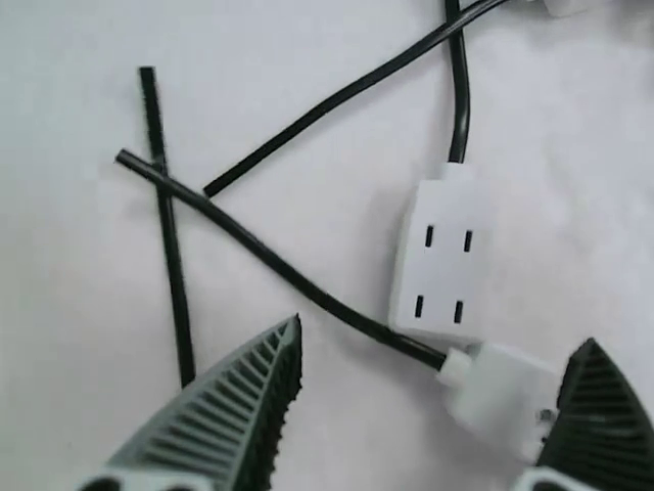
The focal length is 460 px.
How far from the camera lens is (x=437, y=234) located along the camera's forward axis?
13.8 centimetres

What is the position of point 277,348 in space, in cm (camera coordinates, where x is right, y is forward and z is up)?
(-1.0, 11.5, -2.7)

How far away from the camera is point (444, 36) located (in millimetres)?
140

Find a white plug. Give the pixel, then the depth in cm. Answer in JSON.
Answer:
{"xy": [491, 393], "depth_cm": 14.2}

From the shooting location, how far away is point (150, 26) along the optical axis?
0.149 meters

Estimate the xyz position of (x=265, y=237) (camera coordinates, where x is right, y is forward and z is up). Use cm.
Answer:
(-1.7, 15.1, 0.1)

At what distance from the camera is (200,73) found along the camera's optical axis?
0.149 meters

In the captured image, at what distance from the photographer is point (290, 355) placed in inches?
4.56

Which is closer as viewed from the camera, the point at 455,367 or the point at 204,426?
the point at 204,426

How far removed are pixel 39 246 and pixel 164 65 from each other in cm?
7.2

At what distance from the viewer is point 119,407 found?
156 mm

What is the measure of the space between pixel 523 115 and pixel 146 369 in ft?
0.473

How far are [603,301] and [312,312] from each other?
3.54 inches

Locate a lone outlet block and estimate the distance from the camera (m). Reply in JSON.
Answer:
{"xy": [441, 268], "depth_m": 0.138}

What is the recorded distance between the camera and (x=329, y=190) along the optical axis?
14.9 cm

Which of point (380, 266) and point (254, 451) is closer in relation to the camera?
point (254, 451)

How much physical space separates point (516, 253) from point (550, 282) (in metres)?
0.014

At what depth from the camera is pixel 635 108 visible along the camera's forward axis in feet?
0.454
